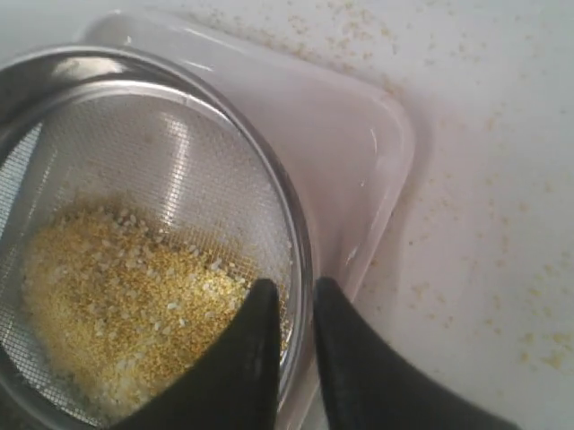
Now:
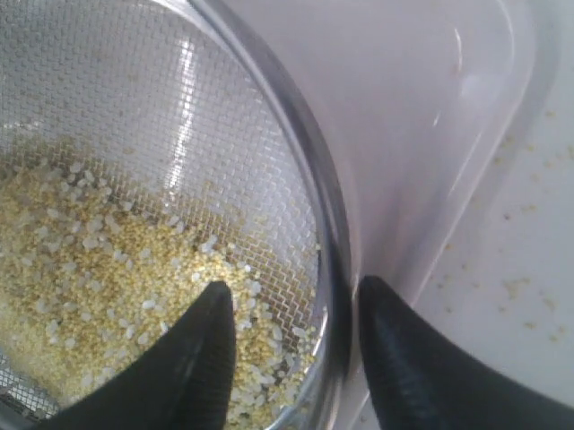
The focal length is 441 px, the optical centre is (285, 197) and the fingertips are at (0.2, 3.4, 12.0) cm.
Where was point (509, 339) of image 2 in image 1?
[419, 327]
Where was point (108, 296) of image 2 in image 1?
[142, 301]
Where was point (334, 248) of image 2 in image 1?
[300, 260]
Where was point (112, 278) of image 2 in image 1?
[145, 288]
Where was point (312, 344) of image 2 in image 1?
[285, 330]
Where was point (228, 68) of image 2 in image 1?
[236, 149]
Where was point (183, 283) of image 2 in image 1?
[197, 291]
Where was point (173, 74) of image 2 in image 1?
[200, 152]
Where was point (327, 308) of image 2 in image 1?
[297, 305]
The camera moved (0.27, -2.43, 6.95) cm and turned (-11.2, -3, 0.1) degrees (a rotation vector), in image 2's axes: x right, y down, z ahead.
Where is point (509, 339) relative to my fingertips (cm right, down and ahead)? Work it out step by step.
In image 1: (419, 327)
Lens distortion: small
Without the rotation = (419, 327) rotated by (11.2, 3, -0.1) degrees = (439, 238)
Parallax in y = 238 - 339 = -101 px
Pixels from centre = 238 - 197 = 41 px
Depth = (focal length * move down - pixels from centre * move ahead) / parallax = (441 * (-2.43) - 41 * 6.95) / (-101) = (-1071.63 - 284.95) / (-101) = -1356.58 / (-101) = 13.4 cm
Right of the camera = (x - centre x) * depth / focal length = (509 - 285) * 13.4 / 441 = 6.8 cm
Down from the camera = (y - centre y) * depth / focal length = (339 - 197) * 13.4 / 441 = 4.3 cm
From the fingertips = (right, down, depth) - fingertips = (6.8, 4.3, 13.4) - (0.2, 3.4, 12.0) = (6.6, 0.9, 1.4) cm
Between the fingers? no
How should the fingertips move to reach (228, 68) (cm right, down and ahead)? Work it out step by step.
In image 1: (236, 149)
Lens distortion: small, but the shift is too small to rely on once the turn is undone
Estimated depth: about 14.1 cm
Right of the camera = (x - centre x) * depth / focal length = (228 - 285) * 14.1 / 441 = -1.8 cm
Down from the camera = (y - centre y) * depth / focal length = (68 - 197) * 14.1 / 441 = -4.1 cm
From the fingertips = (right, down, depth) - fingertips = (-1.8, -4.1, 14.1) - (0.2, 3.4, 12.0) = (-2.0, -7.5, 2.1) cm
Between the fingers? no
